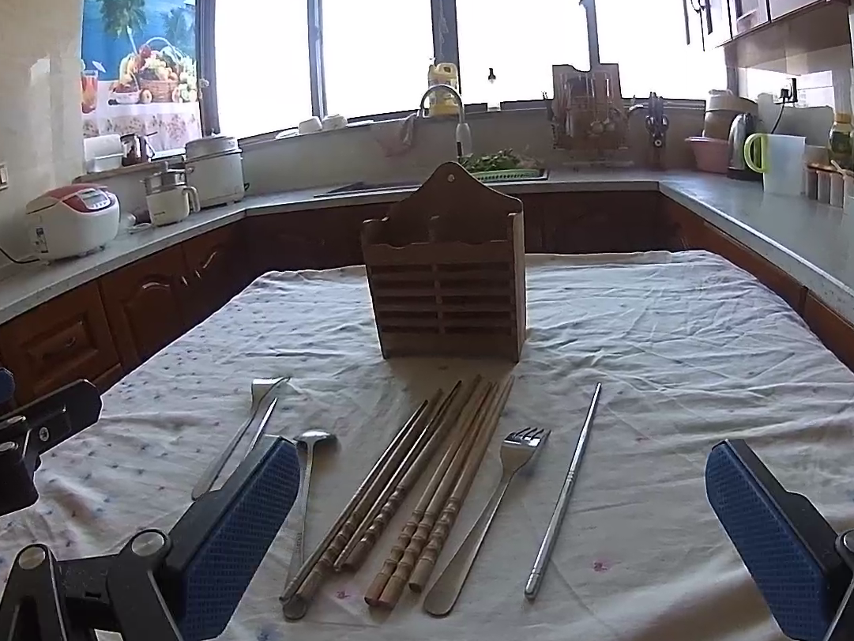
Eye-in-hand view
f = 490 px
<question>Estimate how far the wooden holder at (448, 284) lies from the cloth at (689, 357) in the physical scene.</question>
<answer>237 millimeters.</answer>
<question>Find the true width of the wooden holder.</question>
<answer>152 millimeters.</answer>
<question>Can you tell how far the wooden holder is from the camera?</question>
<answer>447 millimeters.</answer>
